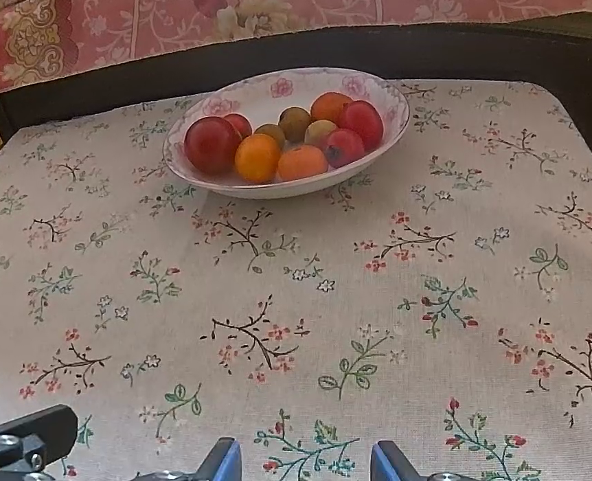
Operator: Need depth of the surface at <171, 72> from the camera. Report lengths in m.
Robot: 0.504 m
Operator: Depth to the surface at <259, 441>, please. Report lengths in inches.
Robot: 8.7 in
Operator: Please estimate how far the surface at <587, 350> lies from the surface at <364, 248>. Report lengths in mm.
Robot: 141 mm
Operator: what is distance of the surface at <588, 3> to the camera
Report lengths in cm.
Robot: 38.8 cm
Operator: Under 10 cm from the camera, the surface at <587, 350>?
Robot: no
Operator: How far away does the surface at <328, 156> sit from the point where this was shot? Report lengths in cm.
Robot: 33.7 cm
